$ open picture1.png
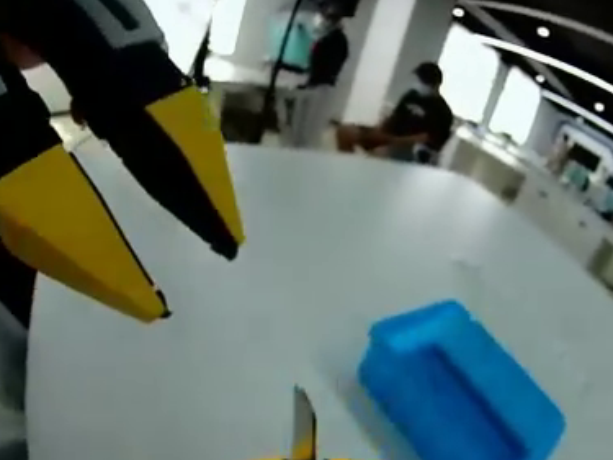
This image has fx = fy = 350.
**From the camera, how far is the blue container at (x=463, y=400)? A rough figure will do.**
Depth: 268 mm.

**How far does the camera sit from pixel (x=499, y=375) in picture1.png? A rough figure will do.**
Looks like 263 mm.

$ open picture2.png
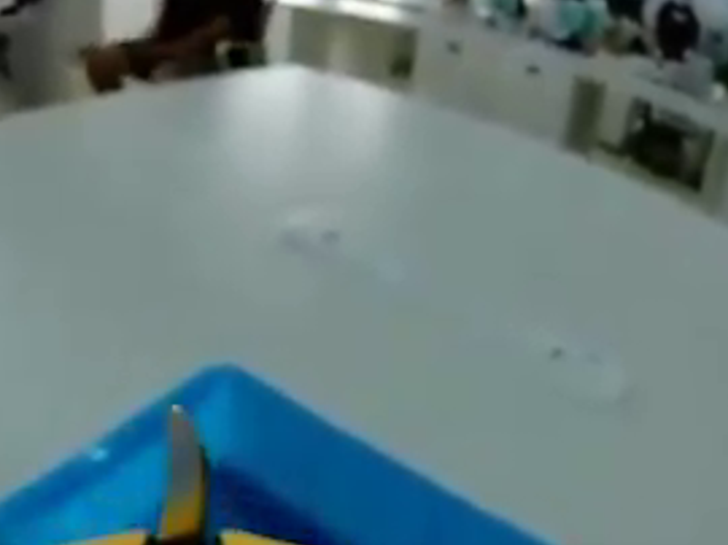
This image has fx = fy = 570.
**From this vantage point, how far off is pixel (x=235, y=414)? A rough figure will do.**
The depth is 230 mm.

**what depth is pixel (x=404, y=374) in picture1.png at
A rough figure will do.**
Roughly 226 mm.

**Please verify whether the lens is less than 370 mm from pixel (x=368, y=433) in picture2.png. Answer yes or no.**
yes

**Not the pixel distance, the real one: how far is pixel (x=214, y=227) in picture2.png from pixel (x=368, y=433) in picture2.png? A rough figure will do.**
Estimated: 229 mm.

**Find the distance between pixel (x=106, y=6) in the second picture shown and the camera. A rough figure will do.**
The depth is 3403 mm.

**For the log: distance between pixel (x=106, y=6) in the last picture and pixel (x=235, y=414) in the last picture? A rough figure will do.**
Roughly 4075 mm.

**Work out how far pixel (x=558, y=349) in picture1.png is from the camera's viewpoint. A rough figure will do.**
Roughly 383 mm from the viewpoint.

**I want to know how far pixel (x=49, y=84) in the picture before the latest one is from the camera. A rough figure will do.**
Maybe 3017 mm.

